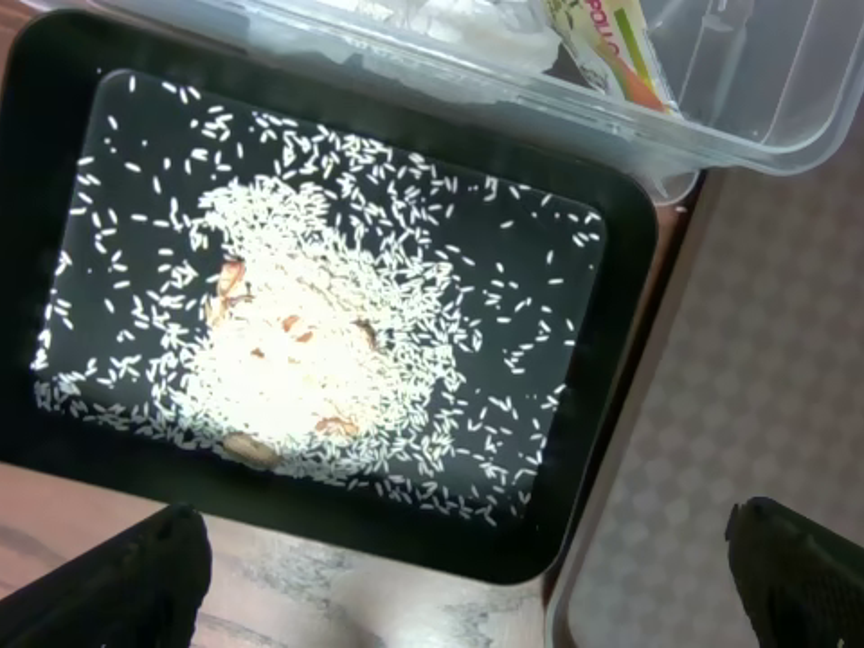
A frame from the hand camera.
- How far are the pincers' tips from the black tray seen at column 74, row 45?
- Approx. 0.267 m
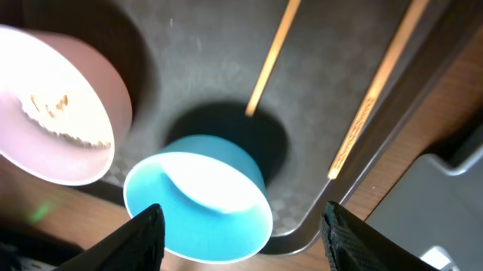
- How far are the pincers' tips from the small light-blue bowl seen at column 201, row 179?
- Approx. 0.138 m
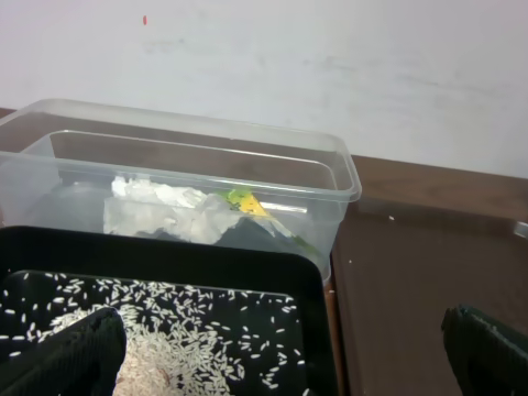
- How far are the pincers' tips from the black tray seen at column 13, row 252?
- Approx. 0.298 m
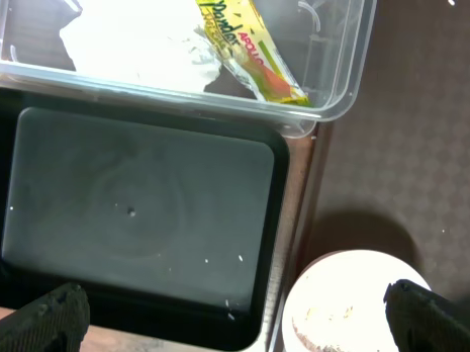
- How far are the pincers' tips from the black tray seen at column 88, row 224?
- Approx. 0.259 m
